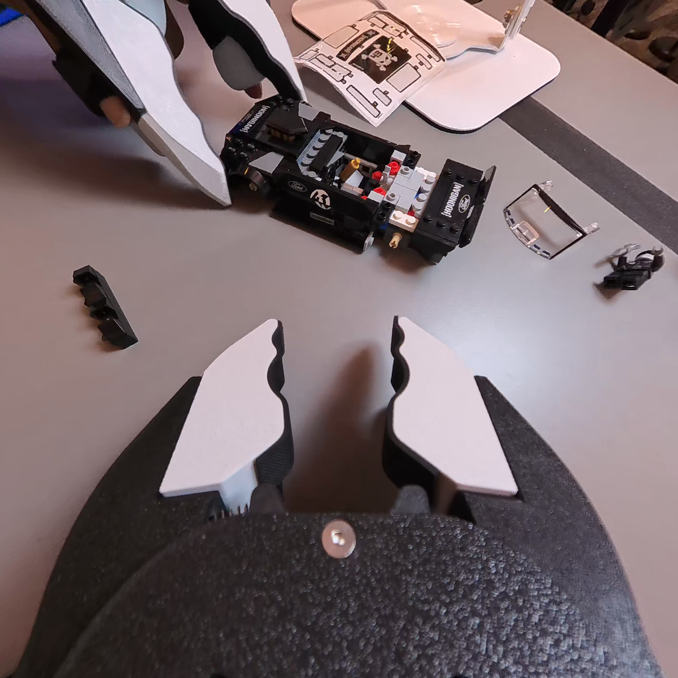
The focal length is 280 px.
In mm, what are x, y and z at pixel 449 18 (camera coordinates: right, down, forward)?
(106, -309, 274)

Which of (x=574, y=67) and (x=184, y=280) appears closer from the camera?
(x=184, y=280)

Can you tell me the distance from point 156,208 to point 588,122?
0.353 metres

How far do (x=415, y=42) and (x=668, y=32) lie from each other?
2.991 meters

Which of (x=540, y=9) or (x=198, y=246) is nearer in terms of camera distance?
(x=198, y=246)

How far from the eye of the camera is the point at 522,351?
164 millimetres

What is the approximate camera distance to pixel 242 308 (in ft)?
0.532

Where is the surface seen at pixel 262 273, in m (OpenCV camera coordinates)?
(-0.046, -0.039, 0.171)

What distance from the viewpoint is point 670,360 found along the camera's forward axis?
168 mm

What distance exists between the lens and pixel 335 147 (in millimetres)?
176

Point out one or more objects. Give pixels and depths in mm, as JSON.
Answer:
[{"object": "loose black toothed brick strip", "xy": [104, 308], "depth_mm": 142}, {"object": "small black sub-assembly", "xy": [631, 271], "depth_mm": 175}]

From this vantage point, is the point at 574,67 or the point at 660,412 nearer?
the point at 660,412

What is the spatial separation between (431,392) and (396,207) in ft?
0.402

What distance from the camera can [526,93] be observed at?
0.247 m

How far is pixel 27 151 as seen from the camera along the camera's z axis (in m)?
0.192

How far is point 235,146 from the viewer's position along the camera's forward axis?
6.80 inches

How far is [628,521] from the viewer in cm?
13.6

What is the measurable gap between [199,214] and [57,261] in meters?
0.083
